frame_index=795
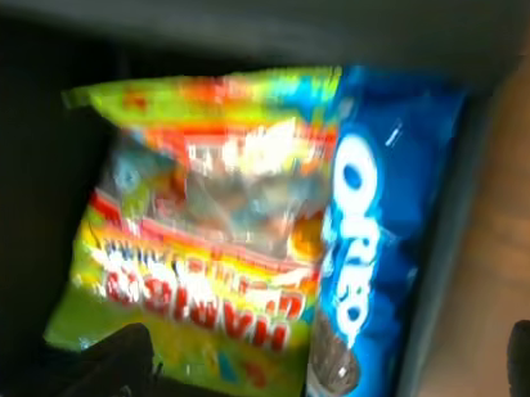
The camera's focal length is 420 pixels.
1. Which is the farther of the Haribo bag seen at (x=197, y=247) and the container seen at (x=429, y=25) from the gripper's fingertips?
the Haribo bag
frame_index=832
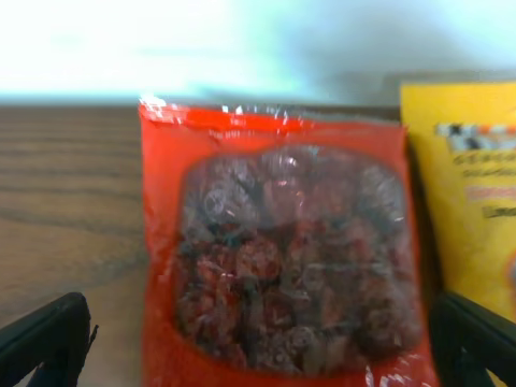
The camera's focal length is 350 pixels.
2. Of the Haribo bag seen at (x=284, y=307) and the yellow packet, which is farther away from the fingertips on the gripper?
the yellow packet
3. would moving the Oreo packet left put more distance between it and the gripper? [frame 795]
nope
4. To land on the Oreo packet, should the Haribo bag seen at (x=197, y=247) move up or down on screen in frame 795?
up
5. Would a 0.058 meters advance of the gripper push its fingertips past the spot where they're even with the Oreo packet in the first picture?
nope
